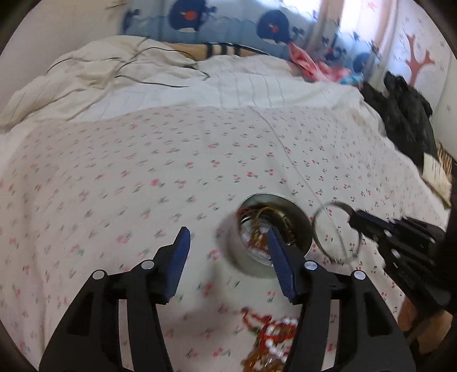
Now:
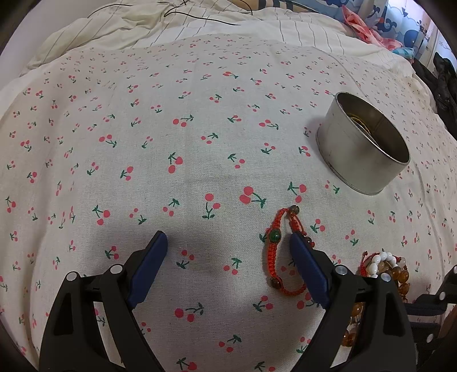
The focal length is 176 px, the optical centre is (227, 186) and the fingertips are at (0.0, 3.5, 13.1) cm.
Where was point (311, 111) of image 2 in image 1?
[227, 208]
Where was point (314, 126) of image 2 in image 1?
[227, 224]
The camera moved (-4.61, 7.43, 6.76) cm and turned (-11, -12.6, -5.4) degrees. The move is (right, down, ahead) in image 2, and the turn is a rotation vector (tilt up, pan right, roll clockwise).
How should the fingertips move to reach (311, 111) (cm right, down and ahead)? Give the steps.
In image 1: (227, 208)
Lens distortion: too large to triangulate
Estimated depth ≈ 17.9 cm
Right of the camera ≈ 10.0 cm
Down from the camera ≈ -8.9 cm
From the fingertips = (right, down, depth) - fingertips = (10.0, -8.9, 17.9) - (0.0, 3.5, 13.1) = (10.0, -12.4, 4.8) cm
Would closing now pinch that exact spot? no
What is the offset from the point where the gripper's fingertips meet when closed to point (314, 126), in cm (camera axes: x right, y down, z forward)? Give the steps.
In image 1: (227, 224)
Lens distortion: too large to triangulate
Estimated depth ≈ 16.7 cm
Right of the camera ≈ 9.6 cm
Down from the camera ≈ -6.6 cm
From the fingertips = (right, down, depth) - fingertips = (9.6, -6.6, 16.7) - (0.0, 3.5, 13.1) = (9.6, -10.1, 3.6) cm
Would closing now pinch that exact spot? no
